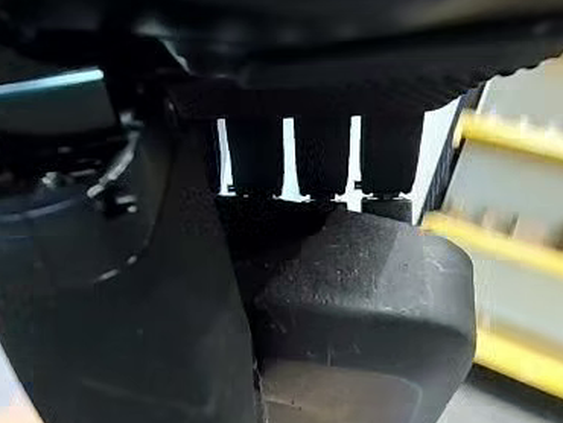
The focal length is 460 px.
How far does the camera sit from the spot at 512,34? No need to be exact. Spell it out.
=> five centimetres
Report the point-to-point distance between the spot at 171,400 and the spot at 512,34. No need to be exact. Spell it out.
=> seven centimetres
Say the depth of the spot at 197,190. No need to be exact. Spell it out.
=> six centimetres
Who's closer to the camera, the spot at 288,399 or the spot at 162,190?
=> the spot at 162,190
